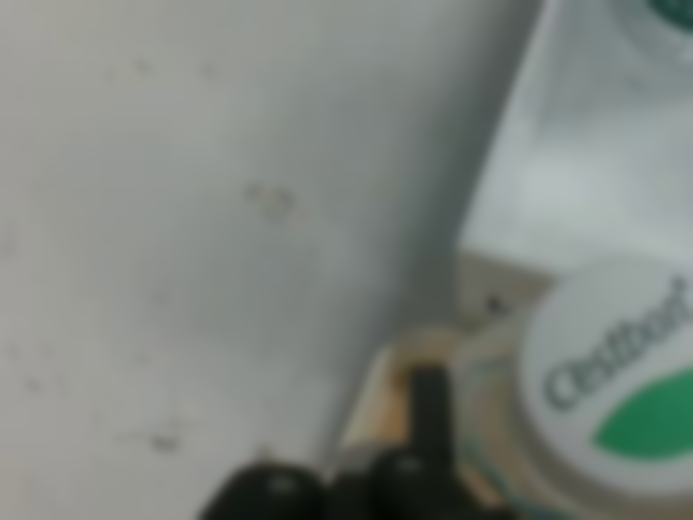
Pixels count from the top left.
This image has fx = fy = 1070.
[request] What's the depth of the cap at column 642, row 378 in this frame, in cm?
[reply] I'd say 14.4 centimeters.
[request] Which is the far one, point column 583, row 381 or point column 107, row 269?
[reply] Point column 107, row 269 is the more distant one.
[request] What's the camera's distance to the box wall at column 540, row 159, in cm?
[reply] Maybe 40.3 centimeters.
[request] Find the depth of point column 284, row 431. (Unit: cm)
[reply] It's about 37.9 centimeters away.
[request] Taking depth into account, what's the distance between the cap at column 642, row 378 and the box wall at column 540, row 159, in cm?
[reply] Around 26.7 centimeters.
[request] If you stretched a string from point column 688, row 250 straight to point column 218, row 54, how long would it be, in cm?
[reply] Looks like 20.1 centimeters.
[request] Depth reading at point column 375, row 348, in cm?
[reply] Somewhere near 38.6 centimeters.
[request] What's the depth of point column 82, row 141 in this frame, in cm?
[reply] Roughly 43.4 centimeters from the viewpoint.
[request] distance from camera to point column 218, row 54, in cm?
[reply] Point column 218, row 54 sits about 44.0 centimeters away.
